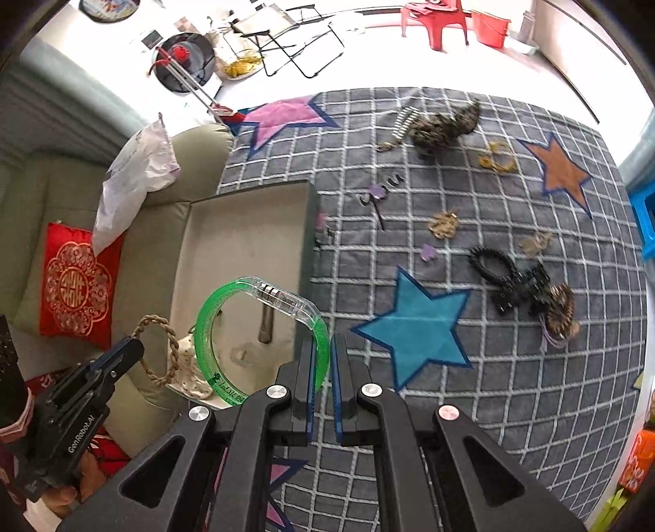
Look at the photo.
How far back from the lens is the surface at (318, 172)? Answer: roughly 33.4 cm
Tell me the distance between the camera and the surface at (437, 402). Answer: roughly 22.7 cm
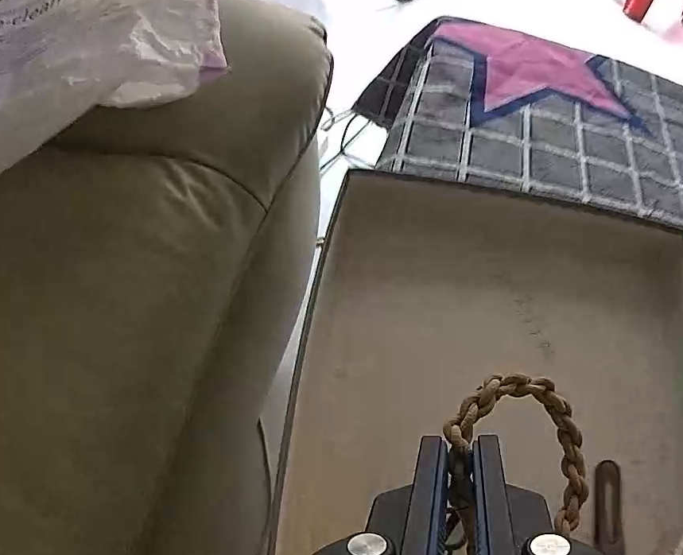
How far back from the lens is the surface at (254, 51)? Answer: roughly 46.5 cm
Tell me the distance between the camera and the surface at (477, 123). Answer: roughly 34.0 cm
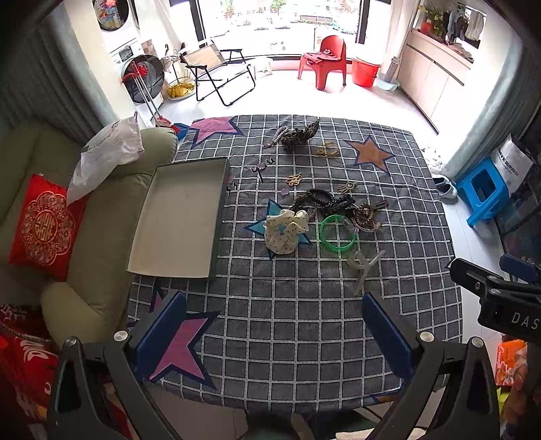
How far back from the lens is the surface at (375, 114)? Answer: roughly 147.7 cm
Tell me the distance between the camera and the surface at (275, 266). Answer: roughly 39.8 cm
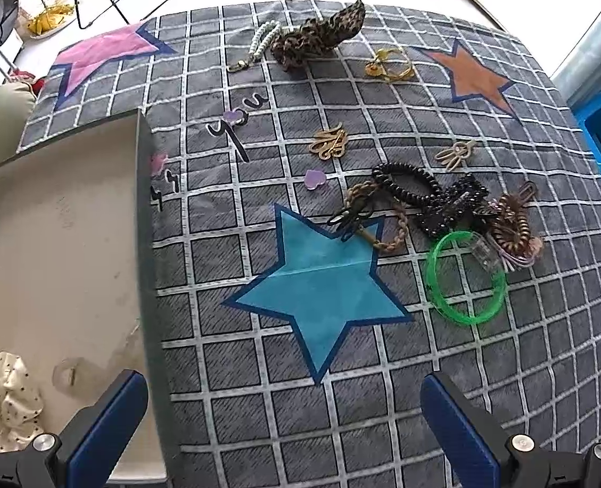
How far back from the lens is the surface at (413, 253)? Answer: roughly 25.5 cm
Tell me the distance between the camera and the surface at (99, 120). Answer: roughly 24.1 cm
